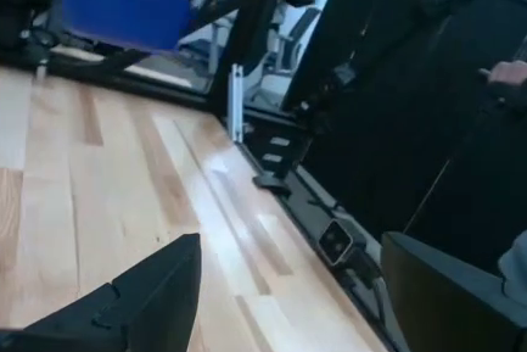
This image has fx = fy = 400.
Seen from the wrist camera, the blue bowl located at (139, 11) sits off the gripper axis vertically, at 7.9 centimeters up.
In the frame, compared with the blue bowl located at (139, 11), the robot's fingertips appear lower.
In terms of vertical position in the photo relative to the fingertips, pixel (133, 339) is further down.
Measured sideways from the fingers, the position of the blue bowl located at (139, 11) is 10.9 centimeters left.
